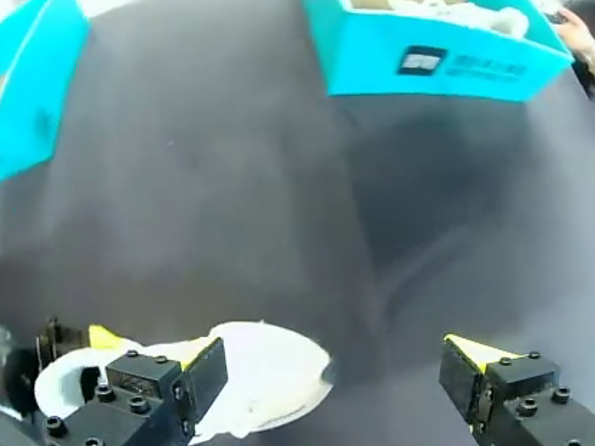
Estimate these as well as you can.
### Distance, the shoe seen at (264, 380) to the surface at (232, 152)?
(1) 111 mm (2) 23 mm (3) 51 mm (4) 243 mm
4

### Distance, the surface at (400, 326) to the surface at (587, 320)?
(1) 48 mm (2) 367 mm (3) 95 mm (4) 186 mm
2

### Distance, the surface at (220, 22) to the surface at (364, 287)?
(1) 236 mm (2) 819 mm (3) 439 mm (4) 1527 mm
3

### Distance, the surface at (577, 277) to the surface at (383, 55)?
(1) 448 mm (2) 209 mm
1

### Would you say the surface at (232, 152) lies more than 500 mm from where the camera is?
(1) No (2) Yes
1

### Which object lies further away from the lens, the surface at (587, 320) or the shoe seen at (264, 380)?
(1) the surface at (587, 320) (2) the shoe seen at (264, 380)
1

